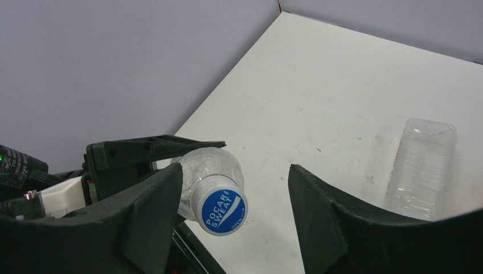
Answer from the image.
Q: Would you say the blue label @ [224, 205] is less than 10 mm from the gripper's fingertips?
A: No.
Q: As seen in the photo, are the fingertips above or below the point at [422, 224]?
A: Above.
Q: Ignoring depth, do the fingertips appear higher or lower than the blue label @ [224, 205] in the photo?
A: Higher.
